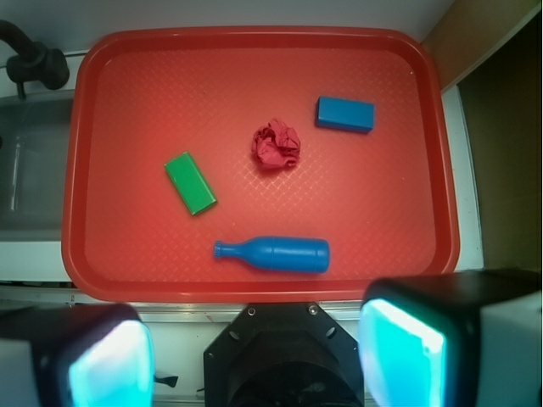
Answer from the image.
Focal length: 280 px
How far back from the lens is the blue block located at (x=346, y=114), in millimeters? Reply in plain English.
Seen from the camera, the blue block located at (x=346, y=114) lies at a depth of 290 millimeters.
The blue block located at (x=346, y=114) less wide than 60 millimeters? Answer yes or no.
yes
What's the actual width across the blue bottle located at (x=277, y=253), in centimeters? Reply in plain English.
The real-world width of the blue bottle located at (x=277, y=253) is close to 3.2 centimeters.
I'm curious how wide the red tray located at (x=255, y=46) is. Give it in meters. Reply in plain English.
In reality, the red tray located at (x=255, y=46) is 0.396 meters wide.
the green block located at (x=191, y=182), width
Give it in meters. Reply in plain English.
The width across the green block located at (x=191, y=182) works out to 0.029 meters.
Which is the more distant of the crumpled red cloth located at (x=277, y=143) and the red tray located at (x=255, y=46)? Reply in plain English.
Of the two, the crumpled red cloth located at (x=277, y=143) and the red tray located at (x=255, y=46), the farther is the red tray.
